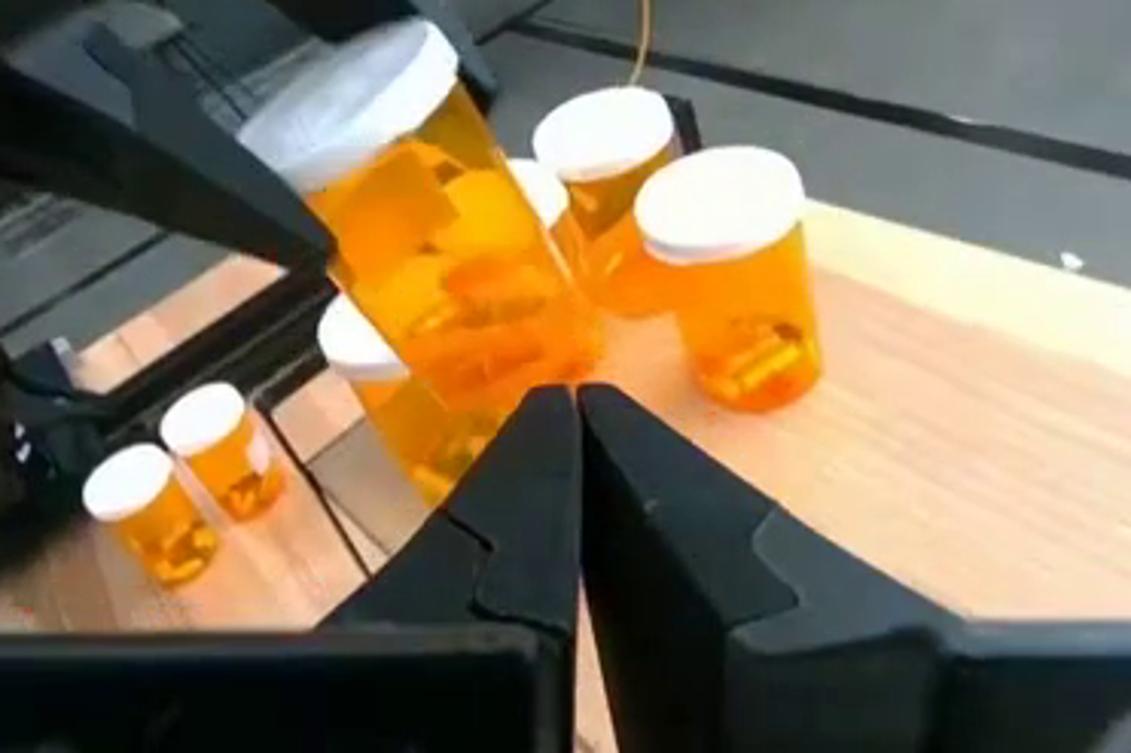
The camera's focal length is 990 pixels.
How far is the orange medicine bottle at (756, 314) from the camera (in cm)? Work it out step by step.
True span ≈ 7.4 cm
Endpoints: (703, 154), (786, 403)
Span in the image = sqrt((786 - 703)^2 + (403 - 154)^2) = 262 px
Distance from the camera = focal length * true span / span in the image = 990 * 7.4 / 262 = 28.0 cm
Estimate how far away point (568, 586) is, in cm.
6.3
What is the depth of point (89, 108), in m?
0.162
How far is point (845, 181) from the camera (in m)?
2.061
